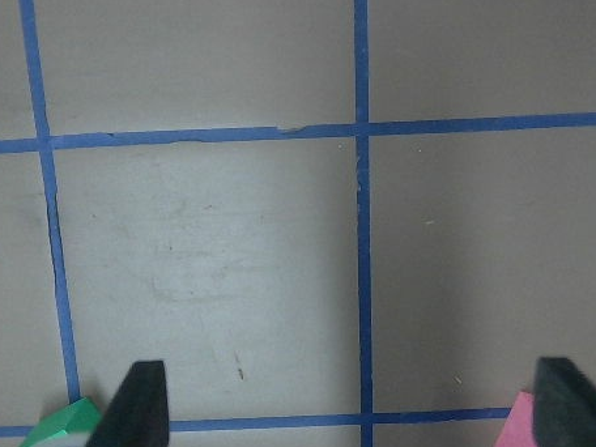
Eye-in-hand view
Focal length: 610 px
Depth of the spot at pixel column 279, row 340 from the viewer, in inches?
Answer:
19.2
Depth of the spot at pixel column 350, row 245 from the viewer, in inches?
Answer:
18.6
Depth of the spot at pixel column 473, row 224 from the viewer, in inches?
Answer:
18.4
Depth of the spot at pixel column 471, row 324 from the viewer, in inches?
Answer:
19.1
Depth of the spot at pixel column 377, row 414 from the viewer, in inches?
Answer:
19.7
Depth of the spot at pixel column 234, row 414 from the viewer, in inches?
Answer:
19.7
